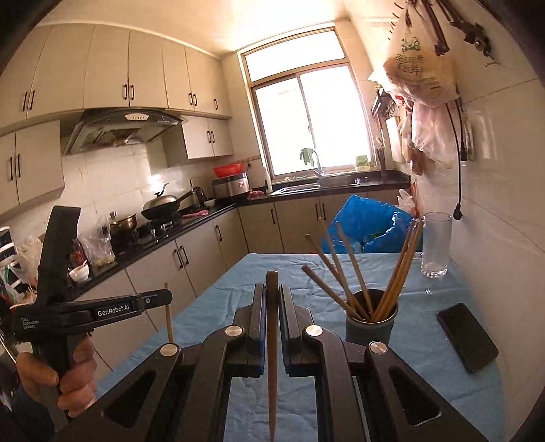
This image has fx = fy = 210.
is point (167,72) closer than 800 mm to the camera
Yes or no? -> No.
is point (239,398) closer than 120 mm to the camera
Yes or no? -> No.
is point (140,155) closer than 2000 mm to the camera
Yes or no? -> Yes.
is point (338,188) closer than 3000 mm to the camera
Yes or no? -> Yes.
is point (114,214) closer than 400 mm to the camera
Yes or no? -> No.
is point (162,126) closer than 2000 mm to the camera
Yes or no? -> Yes.
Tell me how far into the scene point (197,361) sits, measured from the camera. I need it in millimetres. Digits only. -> 62
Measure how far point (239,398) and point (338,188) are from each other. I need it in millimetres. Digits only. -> 1447
